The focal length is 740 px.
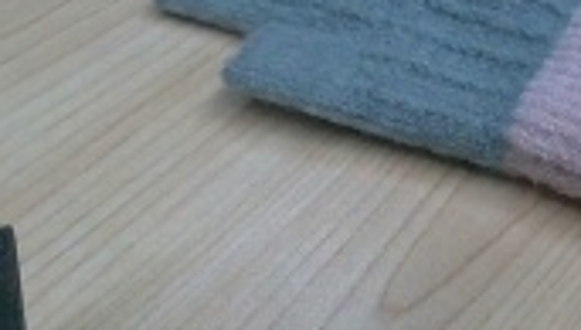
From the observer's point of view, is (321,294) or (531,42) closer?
(321,294)

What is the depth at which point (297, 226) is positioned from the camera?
152 millimetres

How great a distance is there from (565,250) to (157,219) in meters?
0.08

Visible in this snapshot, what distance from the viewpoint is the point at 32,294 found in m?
0.14

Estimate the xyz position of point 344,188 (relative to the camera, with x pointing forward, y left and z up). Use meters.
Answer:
(0.160, -0.012, -0.005)

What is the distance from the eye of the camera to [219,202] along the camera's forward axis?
158mm

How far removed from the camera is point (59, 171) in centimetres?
16.5

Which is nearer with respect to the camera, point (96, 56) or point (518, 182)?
point (518, 182)

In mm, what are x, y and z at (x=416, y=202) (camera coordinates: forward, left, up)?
(156, -27, -8)

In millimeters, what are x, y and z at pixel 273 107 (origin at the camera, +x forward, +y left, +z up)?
(179, 4, 13)

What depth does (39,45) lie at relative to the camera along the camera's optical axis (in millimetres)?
198

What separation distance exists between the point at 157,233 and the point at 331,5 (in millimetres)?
73

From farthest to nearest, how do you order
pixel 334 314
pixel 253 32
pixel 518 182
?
pixel 253 32, pixel 518 182, pixel 334 314

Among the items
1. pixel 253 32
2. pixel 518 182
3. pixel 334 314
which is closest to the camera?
pixel 334 314

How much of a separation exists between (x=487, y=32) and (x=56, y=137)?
0.10m

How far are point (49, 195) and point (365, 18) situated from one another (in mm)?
84

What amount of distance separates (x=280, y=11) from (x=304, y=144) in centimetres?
4.0

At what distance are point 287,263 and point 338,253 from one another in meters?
0.01

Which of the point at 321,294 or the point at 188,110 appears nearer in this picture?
the point at 321,294

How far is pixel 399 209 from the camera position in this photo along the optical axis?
15.5 cm

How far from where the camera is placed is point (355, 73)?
6.58 inches

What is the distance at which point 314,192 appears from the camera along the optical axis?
15.9cm

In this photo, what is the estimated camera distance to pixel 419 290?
140 mm
